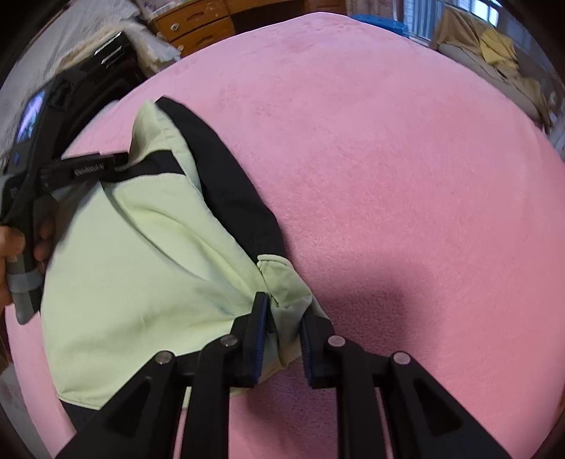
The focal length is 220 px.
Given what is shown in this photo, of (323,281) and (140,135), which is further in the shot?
(140,135)

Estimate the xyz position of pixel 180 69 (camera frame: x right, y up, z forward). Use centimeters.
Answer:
(-22.3, 37.2, 31.4)

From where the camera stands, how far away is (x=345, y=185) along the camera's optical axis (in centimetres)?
15.6

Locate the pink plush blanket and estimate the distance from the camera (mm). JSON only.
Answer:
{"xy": [388, 176], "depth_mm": 153}

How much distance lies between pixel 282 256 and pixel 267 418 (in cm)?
11.4

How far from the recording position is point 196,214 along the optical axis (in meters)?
0.15

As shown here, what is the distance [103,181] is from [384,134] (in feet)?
1.03

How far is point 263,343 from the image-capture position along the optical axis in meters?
0.08

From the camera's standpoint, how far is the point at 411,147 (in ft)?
0.53

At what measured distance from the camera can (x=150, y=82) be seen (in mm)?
323

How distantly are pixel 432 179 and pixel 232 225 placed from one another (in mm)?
168

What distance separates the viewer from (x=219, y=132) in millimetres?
199

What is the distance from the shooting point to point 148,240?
0.527 feet

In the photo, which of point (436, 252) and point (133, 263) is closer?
point (436, 252)

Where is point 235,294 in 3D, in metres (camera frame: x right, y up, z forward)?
(-0.031, -0.034, 0.133)

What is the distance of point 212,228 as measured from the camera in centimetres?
14.5

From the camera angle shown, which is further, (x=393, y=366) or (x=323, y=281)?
(x=323, y=281)

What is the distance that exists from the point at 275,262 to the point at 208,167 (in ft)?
0.34

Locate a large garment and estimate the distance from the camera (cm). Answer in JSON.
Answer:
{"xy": [141, 268], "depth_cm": 15.2}
